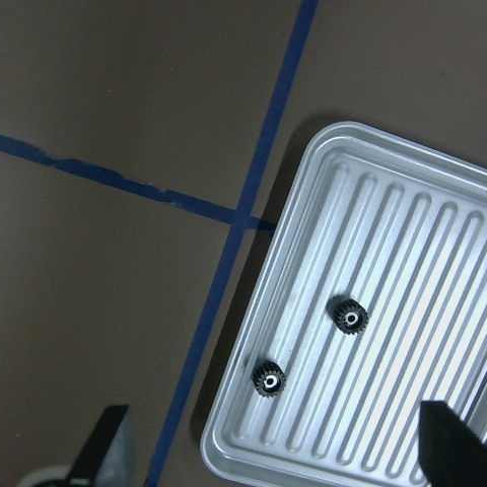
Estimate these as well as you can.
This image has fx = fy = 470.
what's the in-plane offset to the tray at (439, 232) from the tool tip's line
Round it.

Move the gripper 5 inches right and 2 inches up.

